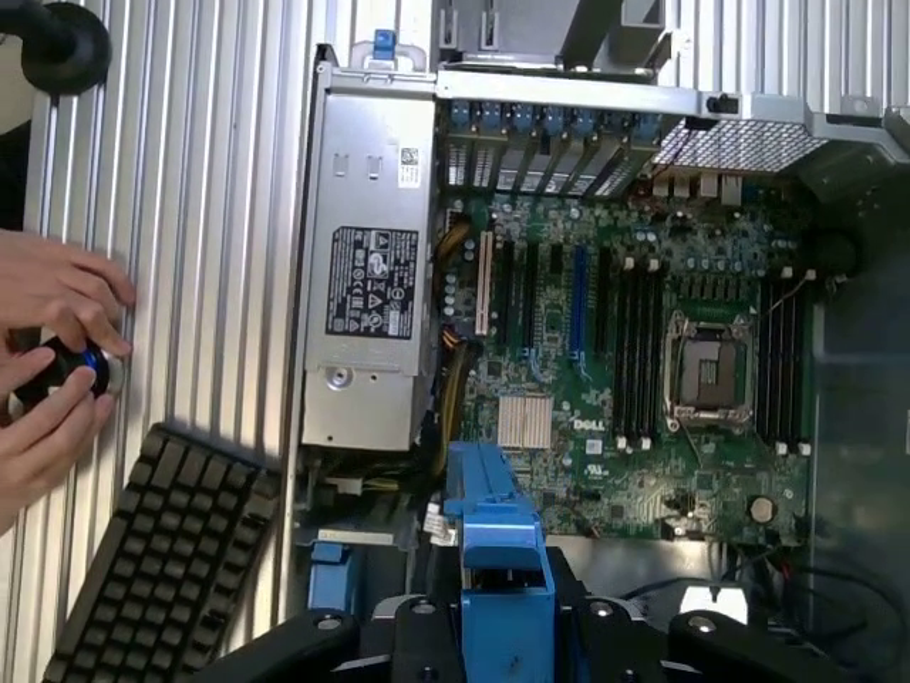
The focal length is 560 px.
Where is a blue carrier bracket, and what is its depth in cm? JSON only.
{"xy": [495, 528], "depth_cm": 11.6}
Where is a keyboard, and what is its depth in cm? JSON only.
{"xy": [165, 555], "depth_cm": 45.1}
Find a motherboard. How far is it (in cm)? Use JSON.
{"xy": [639, 356], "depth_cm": 47.8}
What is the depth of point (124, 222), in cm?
49.6
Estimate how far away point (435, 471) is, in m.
0.404
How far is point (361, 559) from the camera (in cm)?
36.9
